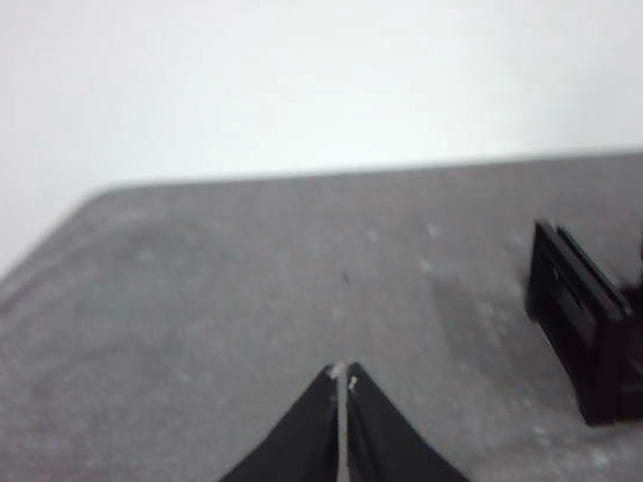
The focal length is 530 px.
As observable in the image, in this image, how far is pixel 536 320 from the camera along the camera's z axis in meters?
0.403

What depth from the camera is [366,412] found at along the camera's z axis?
9.6cm

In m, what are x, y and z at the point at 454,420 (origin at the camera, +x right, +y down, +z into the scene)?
(0.082, 0.111, 0.324)

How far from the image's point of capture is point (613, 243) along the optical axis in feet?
1.630

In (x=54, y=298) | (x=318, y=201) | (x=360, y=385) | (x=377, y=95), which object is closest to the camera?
(x=360, y=385)

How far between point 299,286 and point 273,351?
0.092 metres

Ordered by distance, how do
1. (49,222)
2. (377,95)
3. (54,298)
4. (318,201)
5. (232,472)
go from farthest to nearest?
(49,222) → (377,95) → (318,201) → (54,298) → (232,472)

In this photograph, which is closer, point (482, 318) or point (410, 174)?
point (482, 318)

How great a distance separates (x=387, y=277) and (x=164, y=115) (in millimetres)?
414

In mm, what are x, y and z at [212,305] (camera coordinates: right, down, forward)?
(-94, 56, 467)

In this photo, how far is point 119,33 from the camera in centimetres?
68.4

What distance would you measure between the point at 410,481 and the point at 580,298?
0.283m

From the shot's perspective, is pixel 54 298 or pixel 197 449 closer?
pixel 197 449

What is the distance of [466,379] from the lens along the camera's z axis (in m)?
0.355

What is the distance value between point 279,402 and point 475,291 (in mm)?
195

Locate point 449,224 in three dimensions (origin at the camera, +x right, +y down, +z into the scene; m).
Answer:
(0.137, -0.018, 0.563)

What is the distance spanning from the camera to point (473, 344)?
1.269 feet

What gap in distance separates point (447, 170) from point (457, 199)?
0.100 m

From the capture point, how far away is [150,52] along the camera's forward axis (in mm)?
692

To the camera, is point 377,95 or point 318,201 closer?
point 318,201

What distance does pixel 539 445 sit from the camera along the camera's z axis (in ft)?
0.987

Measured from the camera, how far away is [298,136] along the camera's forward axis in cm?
72.9

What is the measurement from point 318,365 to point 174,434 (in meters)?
0.106
